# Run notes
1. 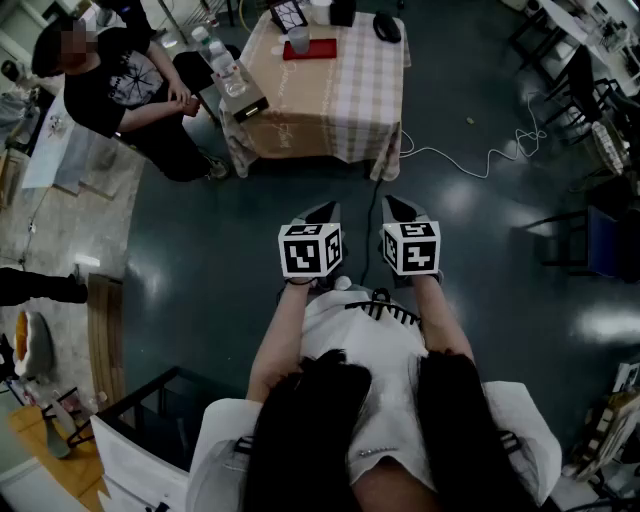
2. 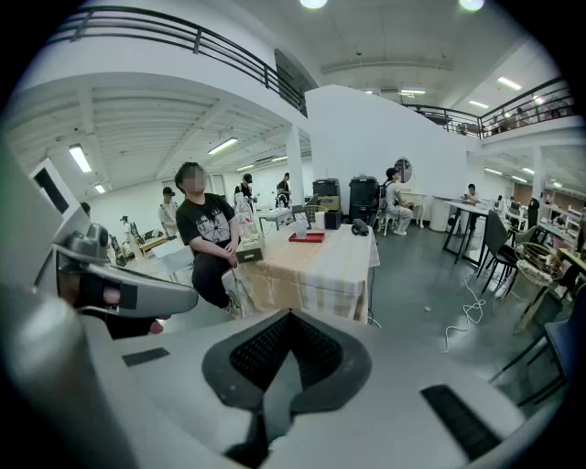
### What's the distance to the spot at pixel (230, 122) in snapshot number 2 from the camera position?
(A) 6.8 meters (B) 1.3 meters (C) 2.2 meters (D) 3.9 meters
(C)

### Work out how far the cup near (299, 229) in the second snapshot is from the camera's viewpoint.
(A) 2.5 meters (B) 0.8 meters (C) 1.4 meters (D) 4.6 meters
(B)

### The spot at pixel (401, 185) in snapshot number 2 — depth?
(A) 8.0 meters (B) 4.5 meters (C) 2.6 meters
(C)

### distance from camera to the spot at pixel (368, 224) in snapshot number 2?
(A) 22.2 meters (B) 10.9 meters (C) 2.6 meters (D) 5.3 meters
(C)

